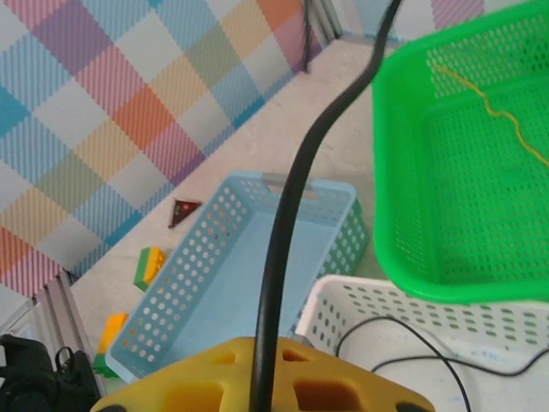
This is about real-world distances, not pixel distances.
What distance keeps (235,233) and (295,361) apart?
0.532 m

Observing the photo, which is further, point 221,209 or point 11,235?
point 11,235

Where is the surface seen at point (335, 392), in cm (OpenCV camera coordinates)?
(1.0, 3.2, 7.2)

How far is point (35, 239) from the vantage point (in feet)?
2.382

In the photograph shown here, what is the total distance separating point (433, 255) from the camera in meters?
0.458

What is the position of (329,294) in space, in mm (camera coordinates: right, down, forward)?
(54, 87, 415)

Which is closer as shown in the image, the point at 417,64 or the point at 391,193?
the point at 391,193

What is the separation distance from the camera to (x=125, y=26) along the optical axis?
2.193ft

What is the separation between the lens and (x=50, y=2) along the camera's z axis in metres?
0.597

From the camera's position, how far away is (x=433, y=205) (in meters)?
0.500

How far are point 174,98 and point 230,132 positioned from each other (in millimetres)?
146

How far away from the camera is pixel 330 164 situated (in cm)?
63.0

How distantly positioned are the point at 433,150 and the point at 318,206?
0.559 feet

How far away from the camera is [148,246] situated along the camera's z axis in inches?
25.62

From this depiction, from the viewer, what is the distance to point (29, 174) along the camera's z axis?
67.5 centimetres

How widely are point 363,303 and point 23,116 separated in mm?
582

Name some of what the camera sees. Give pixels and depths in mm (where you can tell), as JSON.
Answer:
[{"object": "black cable", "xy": [282, 233]}, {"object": "green basket", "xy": [396, 159], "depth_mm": 476}, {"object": "yellow cable", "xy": [513, 119]}]

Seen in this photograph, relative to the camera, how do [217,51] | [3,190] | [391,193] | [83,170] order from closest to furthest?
[391,193], [3,190], [83,170], [217,51]
